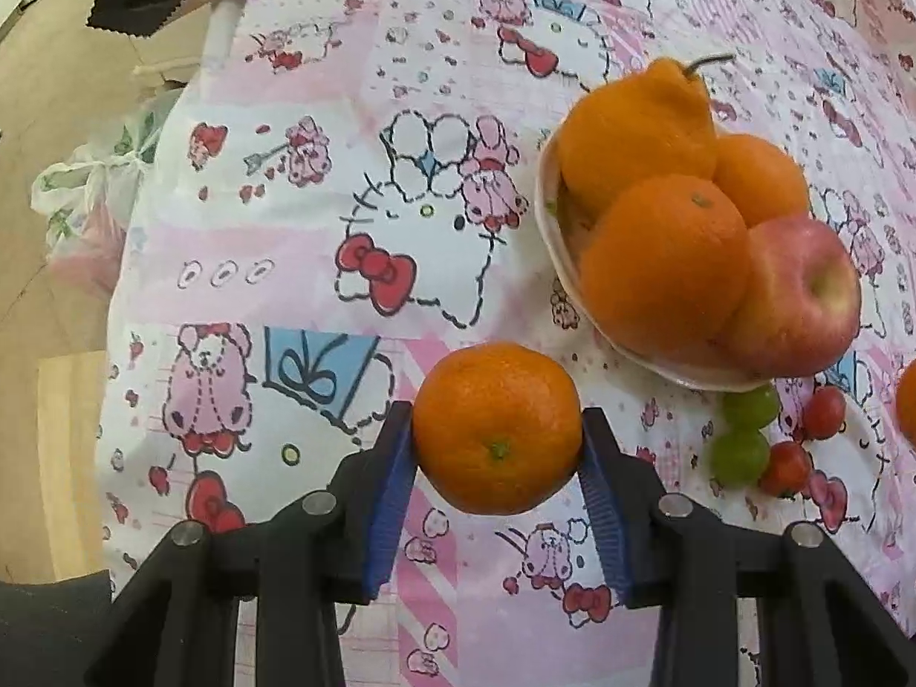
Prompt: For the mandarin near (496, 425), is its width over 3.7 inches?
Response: No

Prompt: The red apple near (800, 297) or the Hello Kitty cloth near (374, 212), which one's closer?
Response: The red apple

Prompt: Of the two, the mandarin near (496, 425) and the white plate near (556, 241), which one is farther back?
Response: The white plate

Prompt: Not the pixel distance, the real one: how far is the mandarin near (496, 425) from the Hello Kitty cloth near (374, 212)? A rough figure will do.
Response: 7 inches

